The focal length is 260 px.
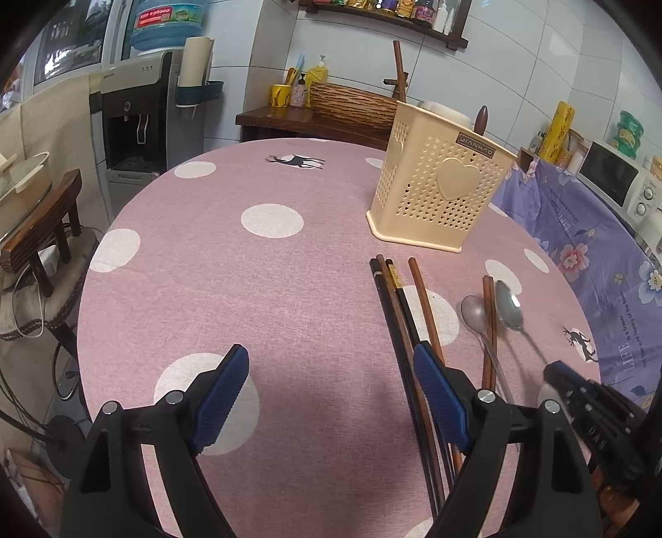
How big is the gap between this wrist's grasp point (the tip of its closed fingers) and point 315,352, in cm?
4.8

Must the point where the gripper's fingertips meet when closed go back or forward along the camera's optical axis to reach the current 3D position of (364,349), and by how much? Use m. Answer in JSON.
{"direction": "forward", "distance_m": 0.053}

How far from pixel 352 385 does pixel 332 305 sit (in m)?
0.07

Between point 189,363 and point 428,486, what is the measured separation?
0.18m

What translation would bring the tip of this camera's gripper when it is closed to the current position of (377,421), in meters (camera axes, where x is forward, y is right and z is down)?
(0.015, 0.030, 0.059)

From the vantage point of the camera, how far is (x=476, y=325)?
0.703ft

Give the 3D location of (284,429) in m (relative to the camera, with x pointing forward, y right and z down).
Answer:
(0.131, -0.028, 0.091)

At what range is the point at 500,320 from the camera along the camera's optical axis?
237mm

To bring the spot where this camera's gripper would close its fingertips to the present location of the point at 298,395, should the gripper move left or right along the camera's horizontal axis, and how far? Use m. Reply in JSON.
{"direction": "left", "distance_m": 0.021}

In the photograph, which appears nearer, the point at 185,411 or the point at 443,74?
the point at 185,411

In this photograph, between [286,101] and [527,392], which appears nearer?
[527,392]

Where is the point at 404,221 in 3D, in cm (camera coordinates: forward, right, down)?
(27.8, 8.3, -6.4)

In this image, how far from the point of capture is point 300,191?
0.34 metres

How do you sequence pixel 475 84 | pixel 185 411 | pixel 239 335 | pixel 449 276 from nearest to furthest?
pixel 185 411 < pixel 239 335 < pixel 449 276 < pixel 475 84

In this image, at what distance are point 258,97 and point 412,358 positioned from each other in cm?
105.1

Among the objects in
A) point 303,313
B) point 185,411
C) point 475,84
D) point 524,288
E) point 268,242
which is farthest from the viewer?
point 475,84

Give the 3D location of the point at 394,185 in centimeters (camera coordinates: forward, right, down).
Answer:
(24.9, 6.6, -9.7)

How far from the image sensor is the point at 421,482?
0.380 ft

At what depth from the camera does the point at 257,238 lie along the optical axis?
0.25 m

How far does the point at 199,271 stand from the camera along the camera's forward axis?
0.661ft

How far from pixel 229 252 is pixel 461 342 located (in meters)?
0.23

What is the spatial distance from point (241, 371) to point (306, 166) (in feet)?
1.27

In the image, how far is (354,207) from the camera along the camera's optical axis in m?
0.34

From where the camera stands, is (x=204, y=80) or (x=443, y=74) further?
(x=443, y=74)

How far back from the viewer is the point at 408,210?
0.27 meters

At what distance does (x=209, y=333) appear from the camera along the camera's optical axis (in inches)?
6.46

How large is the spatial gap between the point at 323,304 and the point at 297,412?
0.09 meters
